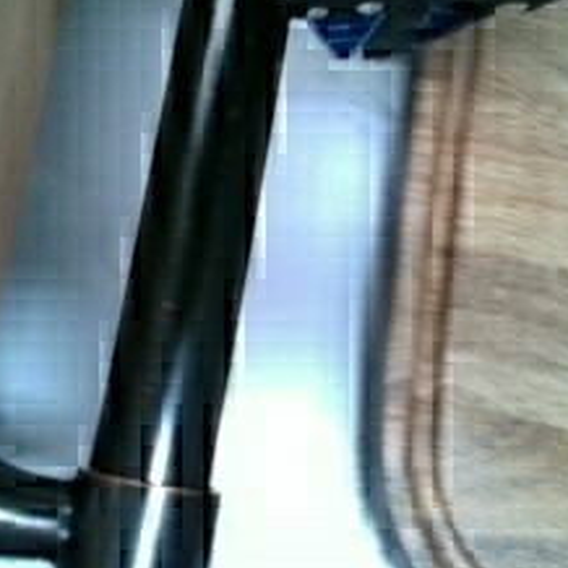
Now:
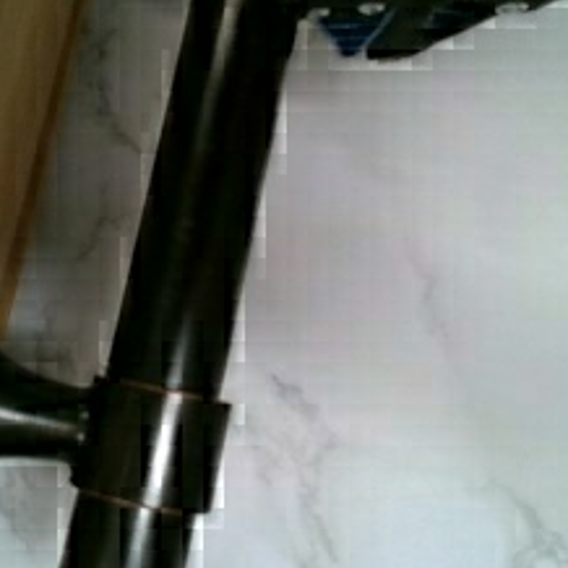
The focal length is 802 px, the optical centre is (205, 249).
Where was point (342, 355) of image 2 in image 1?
[23, 359]
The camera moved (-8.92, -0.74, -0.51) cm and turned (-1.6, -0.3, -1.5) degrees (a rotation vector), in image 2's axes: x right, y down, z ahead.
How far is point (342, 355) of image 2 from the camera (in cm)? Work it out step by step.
In image 1: (23, 359)
Lens distortion: small
With the camera's turn undone = (23, 359) rotated by (1.6, 0.3, 1.5) degrees = (26, 331)
Disparity in x = 26 - 342 = -316 px
Pixels from centre = 26 - 205 = -179 px
Depth = (focal length * move right - pixels from centre * move ahead) / disparity = (802 * (-8.92) - (-179) * (-0.51)) / (-316) = (-7153.84 - 91.29) / (-316) = -7245.13 / (-316) = 22.9 cm
